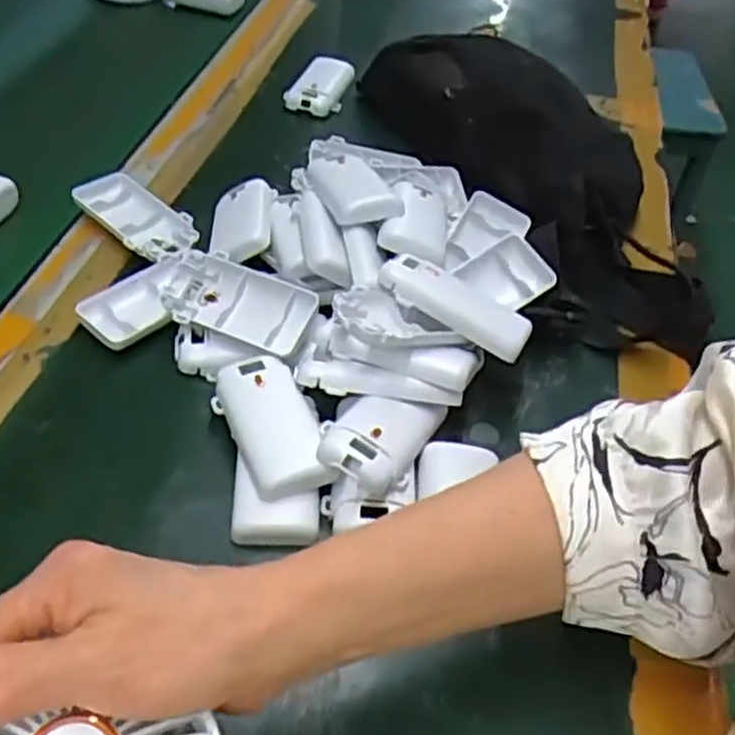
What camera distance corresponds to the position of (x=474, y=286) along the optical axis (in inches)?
18.85

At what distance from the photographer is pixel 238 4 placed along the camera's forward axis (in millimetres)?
871

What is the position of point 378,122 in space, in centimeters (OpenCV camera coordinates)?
(1.1, -22.8, 71.7)

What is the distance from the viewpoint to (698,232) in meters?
2.106

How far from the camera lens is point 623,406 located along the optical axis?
30.5 centimetres

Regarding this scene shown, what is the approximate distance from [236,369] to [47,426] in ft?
0.353

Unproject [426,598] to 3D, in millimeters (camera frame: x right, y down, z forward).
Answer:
(20, 79, 268)

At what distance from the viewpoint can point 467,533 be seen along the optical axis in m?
0.275

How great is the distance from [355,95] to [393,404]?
421 mm

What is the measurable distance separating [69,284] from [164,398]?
0.399 feet

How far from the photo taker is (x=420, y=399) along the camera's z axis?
43.0 cm

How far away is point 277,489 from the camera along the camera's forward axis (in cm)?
39.0

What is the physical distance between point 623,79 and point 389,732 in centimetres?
67.6

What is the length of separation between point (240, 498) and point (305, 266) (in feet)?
0.529

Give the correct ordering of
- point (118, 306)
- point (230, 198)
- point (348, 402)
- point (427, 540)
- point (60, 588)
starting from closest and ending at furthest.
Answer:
point (60, 588), point (427, 540), point (348, 402), point (118, 306), point (230, 198)

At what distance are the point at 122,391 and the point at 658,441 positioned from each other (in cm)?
29.8

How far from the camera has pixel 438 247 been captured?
1.629 ft

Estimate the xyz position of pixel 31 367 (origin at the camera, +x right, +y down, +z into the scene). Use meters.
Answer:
(-0.199, 0.000, 0.455)

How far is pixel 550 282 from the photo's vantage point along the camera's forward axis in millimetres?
489

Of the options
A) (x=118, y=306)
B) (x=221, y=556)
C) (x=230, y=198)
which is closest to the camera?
(x=221, y=556)

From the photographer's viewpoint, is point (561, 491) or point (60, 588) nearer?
point (60, 588)

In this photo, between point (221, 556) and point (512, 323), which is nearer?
point (221, 556)

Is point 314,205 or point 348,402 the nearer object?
point 348,402
